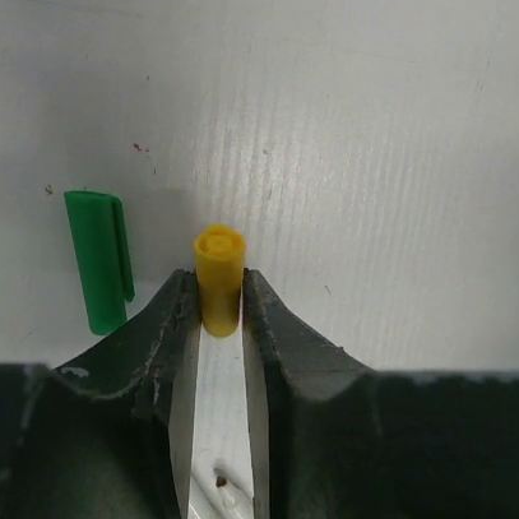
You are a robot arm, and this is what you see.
the dark green cap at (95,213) side relative to gripper (left/right): left
the dark green cap distance from viewpoint: 133mm
